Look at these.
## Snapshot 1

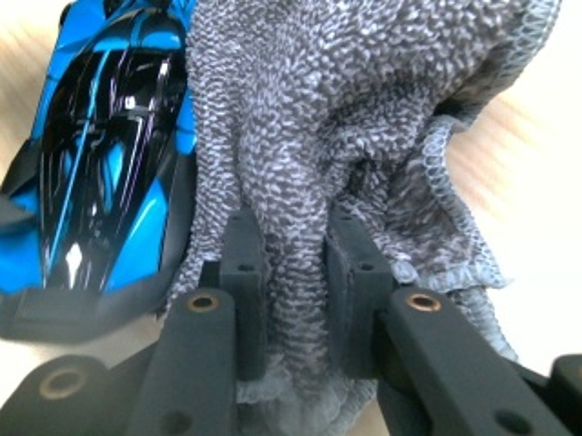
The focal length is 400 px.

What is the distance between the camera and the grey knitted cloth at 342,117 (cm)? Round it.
~9 cm
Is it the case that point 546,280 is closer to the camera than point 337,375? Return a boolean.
false
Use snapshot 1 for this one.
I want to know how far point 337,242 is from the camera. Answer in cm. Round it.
~8 cm
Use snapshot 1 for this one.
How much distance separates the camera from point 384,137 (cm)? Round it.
~9 cm
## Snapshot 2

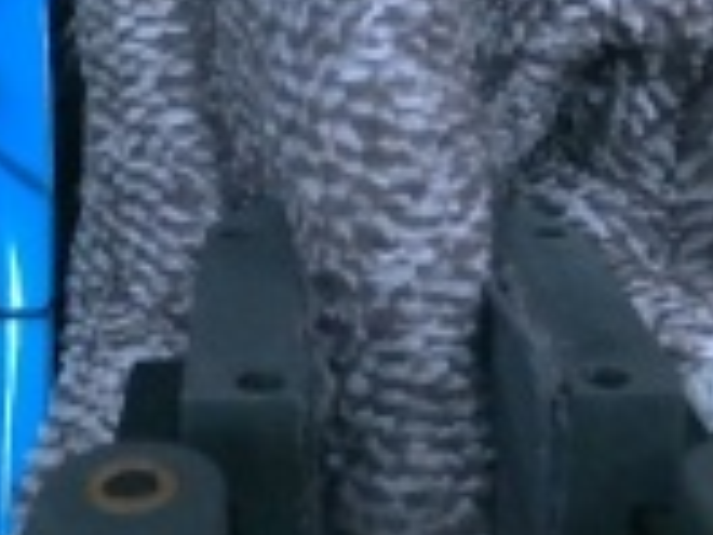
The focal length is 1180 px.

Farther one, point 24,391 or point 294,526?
point 24,391
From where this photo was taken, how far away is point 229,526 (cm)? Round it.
~6 cm
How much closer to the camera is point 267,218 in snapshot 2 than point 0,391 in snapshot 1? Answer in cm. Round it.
3 cm
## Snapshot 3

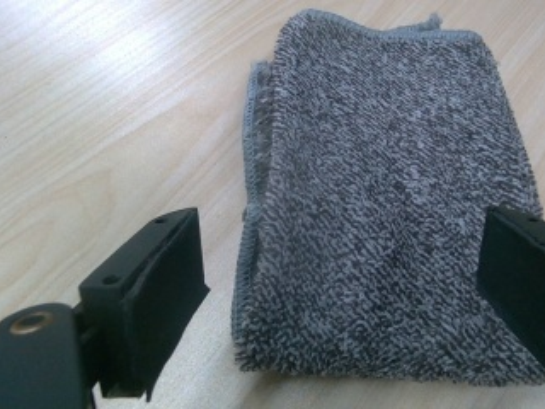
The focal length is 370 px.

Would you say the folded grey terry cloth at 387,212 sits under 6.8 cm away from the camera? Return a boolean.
false
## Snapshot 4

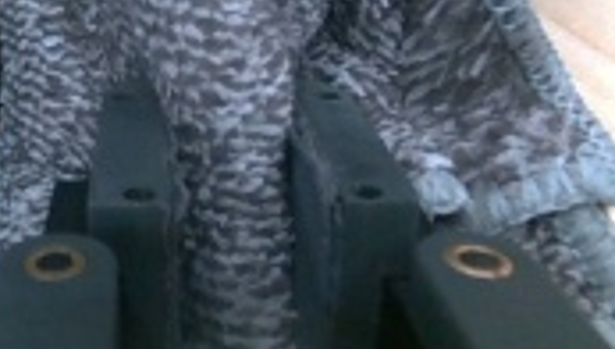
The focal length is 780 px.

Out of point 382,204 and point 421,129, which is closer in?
point 382,204
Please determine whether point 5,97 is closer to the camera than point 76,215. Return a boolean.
false
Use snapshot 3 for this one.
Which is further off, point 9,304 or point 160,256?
point 9,304
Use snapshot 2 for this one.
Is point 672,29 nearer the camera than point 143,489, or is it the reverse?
point 143,489
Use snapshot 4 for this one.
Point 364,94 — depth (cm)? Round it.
~9 cm
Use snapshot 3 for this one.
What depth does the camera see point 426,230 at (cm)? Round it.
~12 cm
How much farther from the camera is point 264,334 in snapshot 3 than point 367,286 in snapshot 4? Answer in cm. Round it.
4 cm
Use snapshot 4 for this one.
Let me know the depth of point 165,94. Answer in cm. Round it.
~8 cm
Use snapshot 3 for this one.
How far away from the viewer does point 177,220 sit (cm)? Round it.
~9 cm
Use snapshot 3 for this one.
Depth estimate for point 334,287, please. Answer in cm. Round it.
~12 cm
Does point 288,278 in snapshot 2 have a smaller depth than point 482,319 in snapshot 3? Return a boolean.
true
